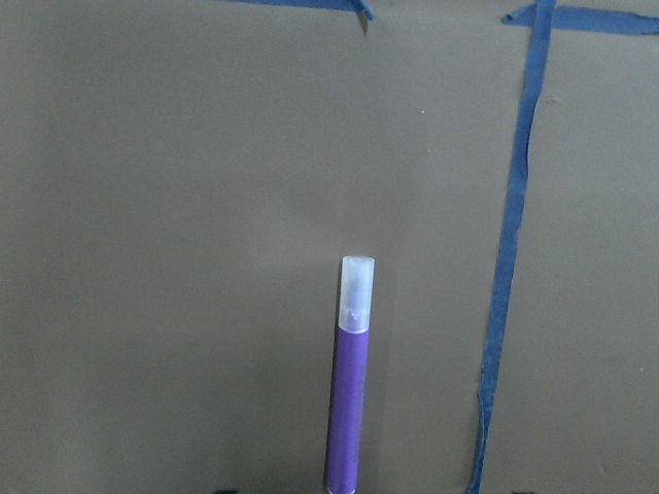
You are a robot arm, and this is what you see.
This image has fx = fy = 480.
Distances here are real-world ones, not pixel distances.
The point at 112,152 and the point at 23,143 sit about 0.04 m from each other.
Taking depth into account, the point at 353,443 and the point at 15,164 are 0.21 m apart.
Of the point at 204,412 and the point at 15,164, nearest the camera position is the point at 15,164.
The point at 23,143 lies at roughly 0.22 m from the camera.
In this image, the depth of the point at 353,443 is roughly 0.25 m.
